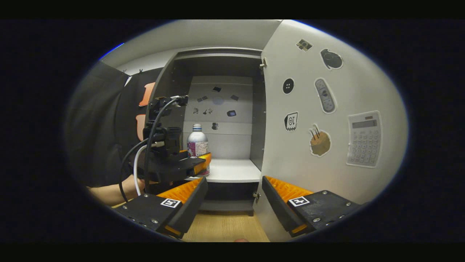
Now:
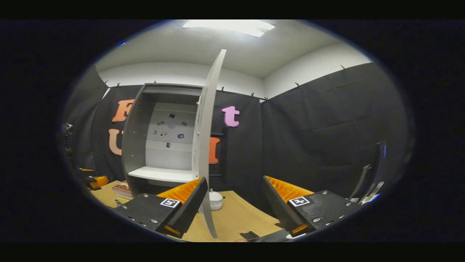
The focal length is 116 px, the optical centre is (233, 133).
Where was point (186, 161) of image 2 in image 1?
[243, 147]
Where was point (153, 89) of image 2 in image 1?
[188, 55]
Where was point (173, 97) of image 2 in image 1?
[217, 64]
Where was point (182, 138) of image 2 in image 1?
[234, 115]
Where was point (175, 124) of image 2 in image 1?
[222, 99]
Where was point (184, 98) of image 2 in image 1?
[232, 65]
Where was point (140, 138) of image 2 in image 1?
[175, 120]
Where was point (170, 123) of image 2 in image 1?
[216, 97]
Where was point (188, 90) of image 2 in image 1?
[237, 53]
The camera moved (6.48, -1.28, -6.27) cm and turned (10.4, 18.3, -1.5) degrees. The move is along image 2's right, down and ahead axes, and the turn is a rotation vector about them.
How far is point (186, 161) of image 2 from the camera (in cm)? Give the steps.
Match in image 1: (243, 147)
Lens distortion: too large to triangulate
Estimated depth ~ 28.6 cm
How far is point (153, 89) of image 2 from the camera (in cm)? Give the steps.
Match in image 1: (188, 55)
Lens distortion: too large to triangulate
Estimated depth ~ 20.1 cm
